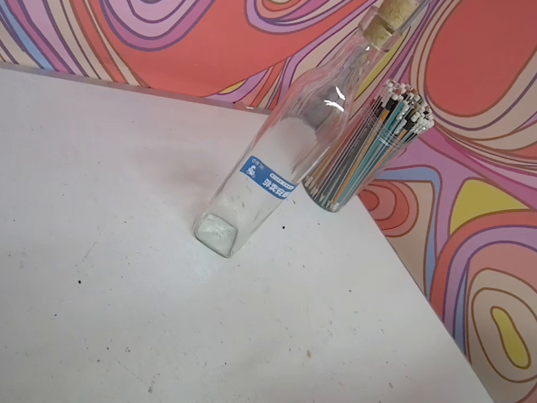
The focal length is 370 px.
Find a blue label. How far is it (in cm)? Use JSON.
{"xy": [276, 186], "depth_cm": 33.6}
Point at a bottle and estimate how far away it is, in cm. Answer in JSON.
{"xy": [302, 128], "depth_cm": 30.2}
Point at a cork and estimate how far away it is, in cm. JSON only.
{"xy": [397, 7], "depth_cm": 25.3}
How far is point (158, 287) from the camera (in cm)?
35.2
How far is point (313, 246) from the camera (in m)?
0.523
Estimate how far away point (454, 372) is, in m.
0.533
